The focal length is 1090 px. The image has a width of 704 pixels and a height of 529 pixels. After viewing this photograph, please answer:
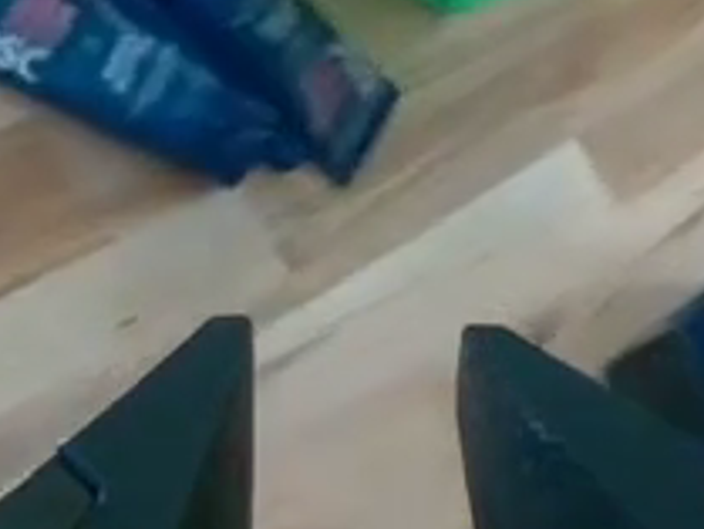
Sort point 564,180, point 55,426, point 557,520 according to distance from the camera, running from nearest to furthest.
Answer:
1. point 557,520
2. point 55,426
3. point 564,180

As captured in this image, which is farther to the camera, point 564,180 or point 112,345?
point 564,180

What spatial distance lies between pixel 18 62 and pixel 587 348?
0.728 feet

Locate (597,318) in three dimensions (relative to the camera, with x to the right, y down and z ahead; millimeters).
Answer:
(88, 19, 408)

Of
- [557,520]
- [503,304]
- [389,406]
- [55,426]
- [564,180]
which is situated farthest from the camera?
[564,180]

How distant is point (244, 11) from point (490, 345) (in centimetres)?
25.6

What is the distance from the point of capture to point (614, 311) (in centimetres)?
41.4

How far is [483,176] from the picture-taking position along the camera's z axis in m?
0.397

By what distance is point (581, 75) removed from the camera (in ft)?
1.443

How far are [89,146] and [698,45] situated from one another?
0.956 ft

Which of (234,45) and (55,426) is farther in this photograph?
(234,45)

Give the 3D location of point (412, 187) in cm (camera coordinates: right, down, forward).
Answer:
(2.0, -2.7, 37.9)

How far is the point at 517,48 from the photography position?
425 mm

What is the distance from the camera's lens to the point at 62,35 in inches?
11.96

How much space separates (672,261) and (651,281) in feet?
0.051

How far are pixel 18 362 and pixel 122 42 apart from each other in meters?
0.095

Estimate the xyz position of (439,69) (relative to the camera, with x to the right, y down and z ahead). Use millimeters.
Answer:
(31, -72, 401)

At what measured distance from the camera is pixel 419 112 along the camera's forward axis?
39.0 cm

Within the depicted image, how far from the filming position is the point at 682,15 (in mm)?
486

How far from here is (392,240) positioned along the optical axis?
368 mm

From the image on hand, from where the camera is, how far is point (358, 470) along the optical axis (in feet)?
1.108

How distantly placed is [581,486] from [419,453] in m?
0.278
